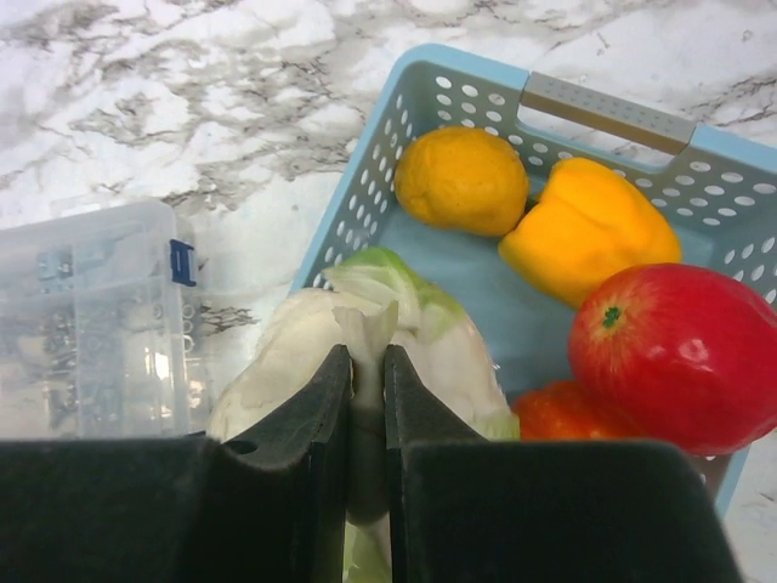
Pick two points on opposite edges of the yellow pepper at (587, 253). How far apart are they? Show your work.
Actual span ≈ 6.6 cm
Edges: (556, 298), (635, 187)
Apparent span = √((635 - 556)² + (298 - 187)²) = 136 px
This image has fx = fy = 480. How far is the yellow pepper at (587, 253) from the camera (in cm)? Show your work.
Depth = focal length · actual span / apparent span = 480 · 6.6 / 136 = 23.3 cm
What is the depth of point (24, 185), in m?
0.363
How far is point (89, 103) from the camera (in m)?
0.365
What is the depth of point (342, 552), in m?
0.107
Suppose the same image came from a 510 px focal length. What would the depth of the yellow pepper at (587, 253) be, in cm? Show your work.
Depth = focal length · actual span / apparent span = 510 · 6.6 / 136 = 24.8 cm
